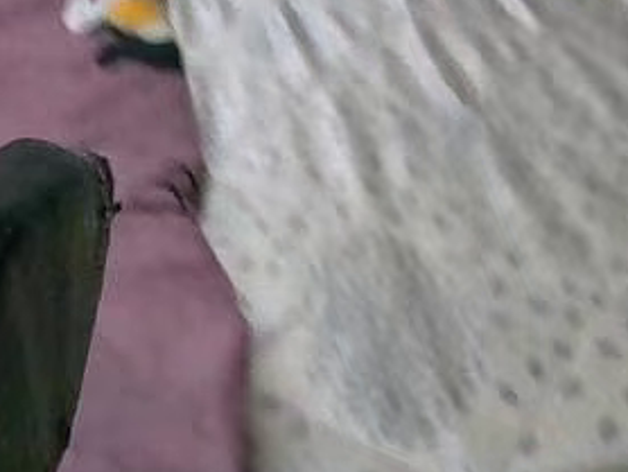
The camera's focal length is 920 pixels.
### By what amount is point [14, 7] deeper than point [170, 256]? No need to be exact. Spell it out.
twenty-one centimetres

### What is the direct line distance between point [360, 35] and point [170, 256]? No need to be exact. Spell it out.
twenty-six centimetres

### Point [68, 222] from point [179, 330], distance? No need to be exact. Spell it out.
nineteen centimetres

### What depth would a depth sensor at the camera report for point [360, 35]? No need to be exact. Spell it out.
fifty-five centimetres

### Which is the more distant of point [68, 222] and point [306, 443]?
point [306, 443]

